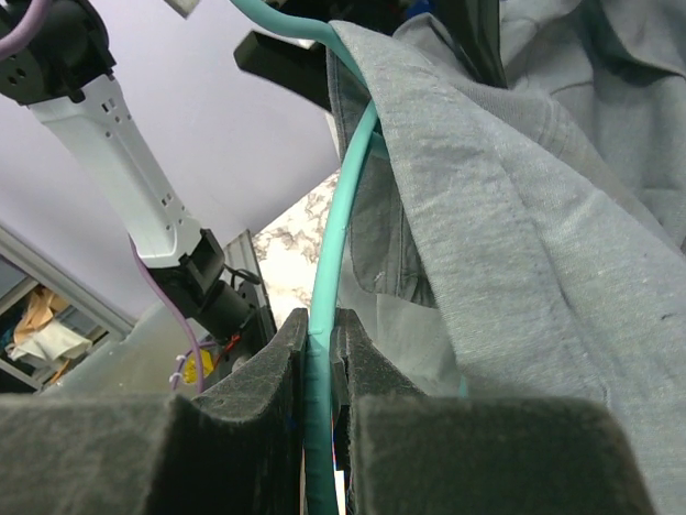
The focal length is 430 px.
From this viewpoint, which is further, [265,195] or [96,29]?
[265,195]

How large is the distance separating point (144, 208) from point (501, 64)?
358 millimetres

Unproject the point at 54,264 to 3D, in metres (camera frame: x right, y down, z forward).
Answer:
(-0.498, 0.012, 0.738)

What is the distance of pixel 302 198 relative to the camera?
83.5 centimetres

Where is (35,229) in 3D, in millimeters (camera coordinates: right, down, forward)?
(-510, -47, 710)

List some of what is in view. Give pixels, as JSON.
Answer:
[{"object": "shirt", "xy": [517, 216]}, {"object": "thin hanger", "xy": [335, 249]}]

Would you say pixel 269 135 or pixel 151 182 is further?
pixel 269 135

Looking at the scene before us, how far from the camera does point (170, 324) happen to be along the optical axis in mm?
734

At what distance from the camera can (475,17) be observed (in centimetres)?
20.1

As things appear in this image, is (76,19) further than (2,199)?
No

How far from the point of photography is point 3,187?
67.0 centimetres

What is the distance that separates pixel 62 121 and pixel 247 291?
332 millimetres

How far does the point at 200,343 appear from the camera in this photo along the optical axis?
0.601m

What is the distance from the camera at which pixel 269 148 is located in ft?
2.549

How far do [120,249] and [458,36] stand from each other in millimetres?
725

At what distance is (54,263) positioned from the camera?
2.423ft

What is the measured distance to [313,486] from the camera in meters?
0.091

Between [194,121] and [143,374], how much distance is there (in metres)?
0.416
